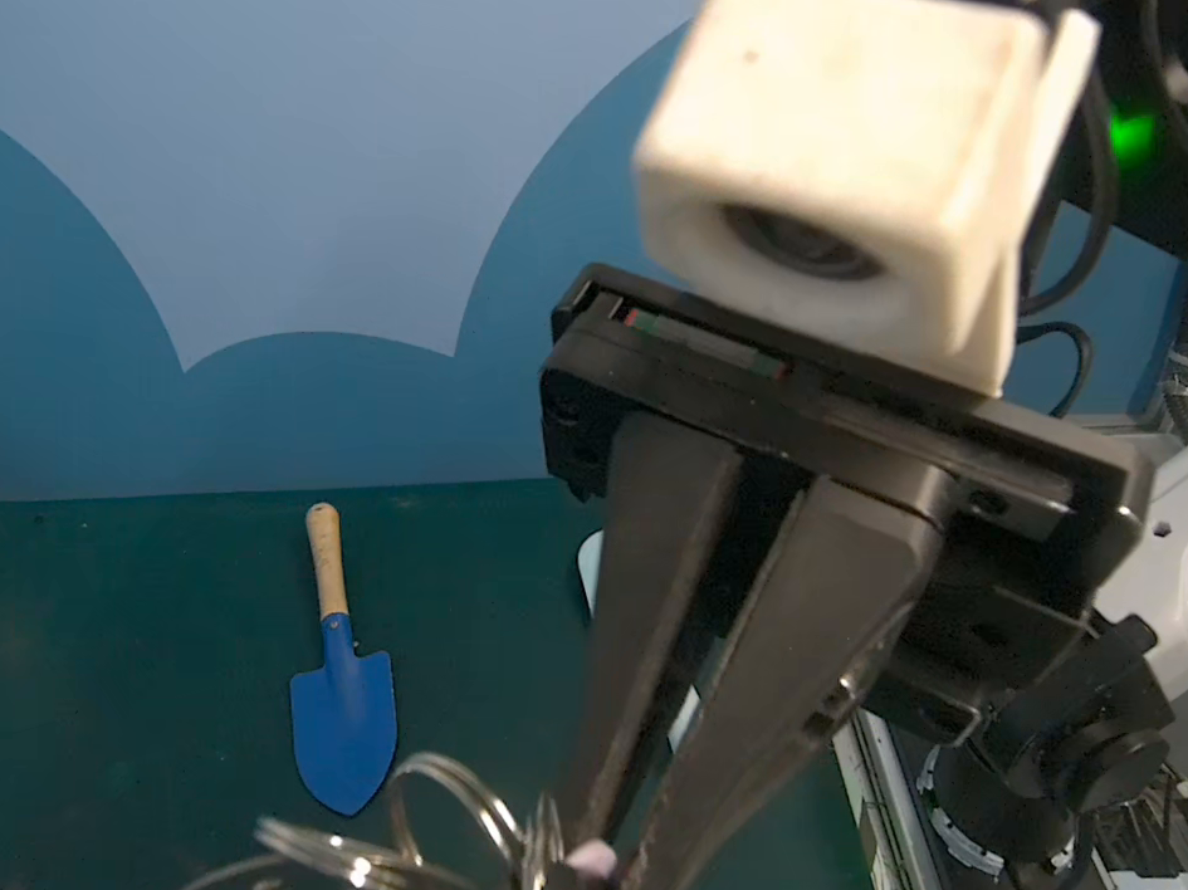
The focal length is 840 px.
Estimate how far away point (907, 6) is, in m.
0.071
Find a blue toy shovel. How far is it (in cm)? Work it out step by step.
Position in the image: (341, 700)
Edge pixels: (325, 504), (352, 814)
Span in pixels = √((352 − 325)² + (814 − 504)²) = 311 px
Real span ≈ 19.7 cm
Distance from the camera = focal length × real span ÷ span in pixels = 840 × 19.7 ÷ 311 = 53.2 cm
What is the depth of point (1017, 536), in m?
0.138
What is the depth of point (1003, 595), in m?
0.138
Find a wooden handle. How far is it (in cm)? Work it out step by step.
Position in the image: (324, 512)
Edge pixels: (320, 503), (332, 615)
Span in pixels = √((332 − 320)² + (615 − 503)²) = 113 px
Real span ≈ 7.7 cm
Distance from the camera = focal length × real span ÷ span in pixels = 840 × 7.7 ÷ 113 = 57.2 cm
